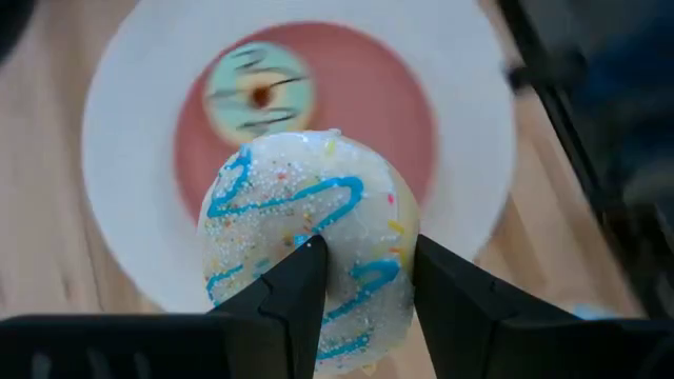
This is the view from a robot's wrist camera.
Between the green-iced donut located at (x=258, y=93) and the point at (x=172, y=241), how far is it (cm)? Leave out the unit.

13.9

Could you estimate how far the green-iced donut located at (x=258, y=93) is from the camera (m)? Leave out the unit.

0.254

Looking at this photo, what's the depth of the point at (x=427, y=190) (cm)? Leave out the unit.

27.0

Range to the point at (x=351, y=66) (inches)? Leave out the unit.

10.9

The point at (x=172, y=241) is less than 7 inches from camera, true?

No

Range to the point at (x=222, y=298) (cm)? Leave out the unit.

10.8

